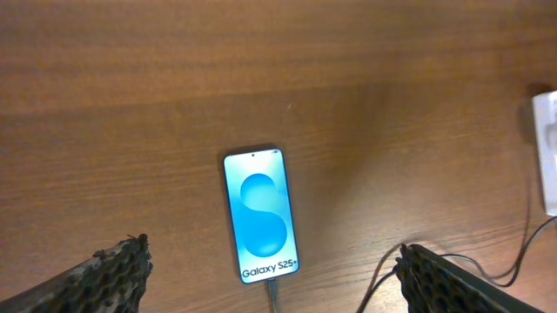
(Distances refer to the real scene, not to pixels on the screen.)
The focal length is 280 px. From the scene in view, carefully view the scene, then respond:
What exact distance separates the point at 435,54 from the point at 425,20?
54 mm

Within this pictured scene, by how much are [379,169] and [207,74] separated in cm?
26.3

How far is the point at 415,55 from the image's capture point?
41.9 cm

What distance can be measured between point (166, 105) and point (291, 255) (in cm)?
23.6

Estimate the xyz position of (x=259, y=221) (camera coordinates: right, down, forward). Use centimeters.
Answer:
(-2.3, 7.8, 34.4)

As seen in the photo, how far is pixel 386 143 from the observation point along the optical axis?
40.2 centimetres

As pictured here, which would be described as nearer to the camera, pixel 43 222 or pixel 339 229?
pixel 43 222

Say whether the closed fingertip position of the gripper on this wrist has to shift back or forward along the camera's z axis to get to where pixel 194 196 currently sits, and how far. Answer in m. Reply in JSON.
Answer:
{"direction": "forward", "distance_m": 0.240}

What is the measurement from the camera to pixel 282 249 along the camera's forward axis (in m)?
0.350

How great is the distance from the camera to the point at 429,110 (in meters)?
0.423

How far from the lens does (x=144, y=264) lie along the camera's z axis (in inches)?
3.69

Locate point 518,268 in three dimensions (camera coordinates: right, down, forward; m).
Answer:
(0.392, 0.182, 0.458)

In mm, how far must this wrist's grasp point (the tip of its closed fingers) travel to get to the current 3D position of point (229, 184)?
248

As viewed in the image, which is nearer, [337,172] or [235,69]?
[235,69]

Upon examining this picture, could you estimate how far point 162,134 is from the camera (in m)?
0.328

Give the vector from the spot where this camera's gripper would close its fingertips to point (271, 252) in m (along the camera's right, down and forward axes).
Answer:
(-0.008, 0.083, 0.251)

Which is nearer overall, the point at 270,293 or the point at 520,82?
the point at 270,293

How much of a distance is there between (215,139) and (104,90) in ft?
0.437

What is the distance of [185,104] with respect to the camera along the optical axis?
335 mm

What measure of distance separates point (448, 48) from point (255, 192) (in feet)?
1.223

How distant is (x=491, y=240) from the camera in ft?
1.464

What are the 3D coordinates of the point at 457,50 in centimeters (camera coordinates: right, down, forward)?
(28.0, -16.7, 43.9)

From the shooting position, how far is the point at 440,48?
43.1 cm

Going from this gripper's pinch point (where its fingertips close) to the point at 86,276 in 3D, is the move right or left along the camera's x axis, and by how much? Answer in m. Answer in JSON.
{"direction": "left", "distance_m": 0.045}

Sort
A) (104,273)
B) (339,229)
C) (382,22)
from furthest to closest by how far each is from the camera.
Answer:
(382,22)
(339,229)
(104,273)

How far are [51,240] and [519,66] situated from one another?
2.336 feet

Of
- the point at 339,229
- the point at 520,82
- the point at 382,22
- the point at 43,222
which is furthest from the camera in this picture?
the point at 520,82
